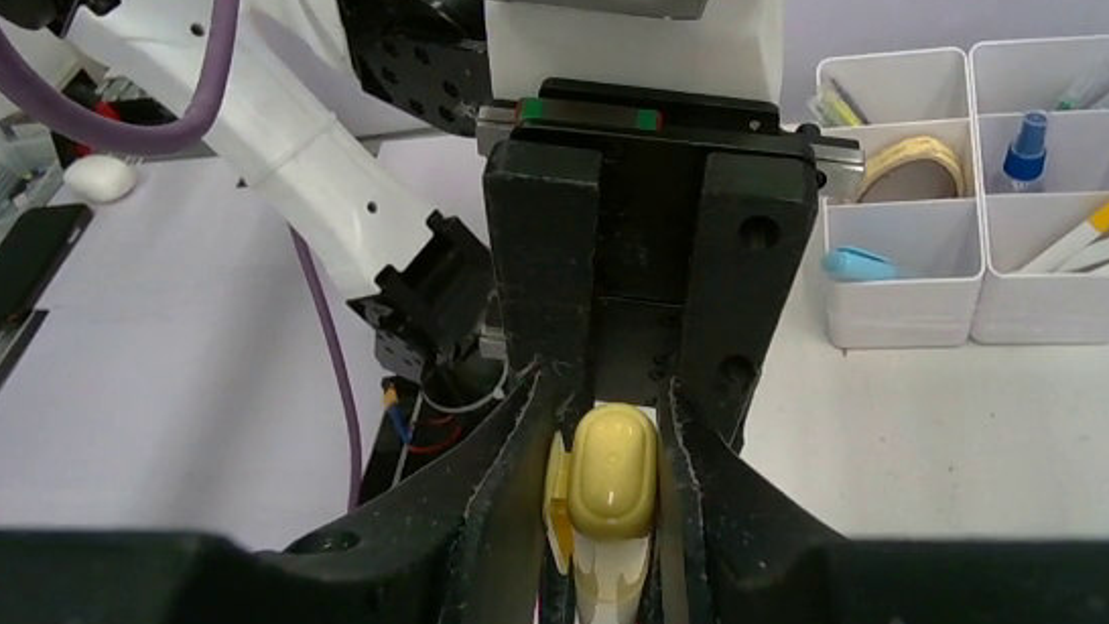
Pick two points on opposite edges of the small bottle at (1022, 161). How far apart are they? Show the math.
Actual size ~ 4.9 cm
Endpoints: (1020, 192), (1027, 115)
Size in the image = sqrt((1027 - 1020)**2 + (192 - 115)**2) = 77 px
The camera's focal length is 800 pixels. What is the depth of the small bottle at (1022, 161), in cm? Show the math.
Distance from the camera = focal length * actual size / size in the image = 800 * 4.9 / 77 = 50.9 cm
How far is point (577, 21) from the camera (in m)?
0.147
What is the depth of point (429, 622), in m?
0.062
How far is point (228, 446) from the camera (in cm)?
59.5
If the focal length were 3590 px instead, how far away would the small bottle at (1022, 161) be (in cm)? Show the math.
Distance from the camera = focal length * actual size / size in the image = 3590 * 4.9 / 77 = 228.5 cm
